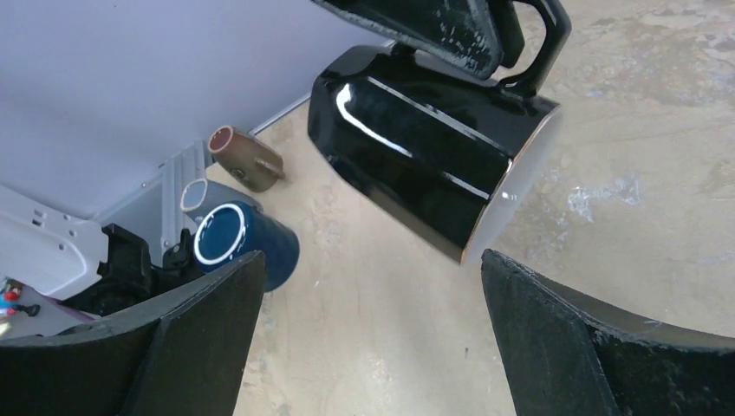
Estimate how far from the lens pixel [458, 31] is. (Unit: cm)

Approximately 14.7 cm

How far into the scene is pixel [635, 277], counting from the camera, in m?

Approximately 0.296 m

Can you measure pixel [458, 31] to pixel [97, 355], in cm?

Approximately 15.0 cm

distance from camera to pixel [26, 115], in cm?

Approximately 52.8 cm

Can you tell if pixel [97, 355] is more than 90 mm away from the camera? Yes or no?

No

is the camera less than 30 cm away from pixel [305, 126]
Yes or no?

No

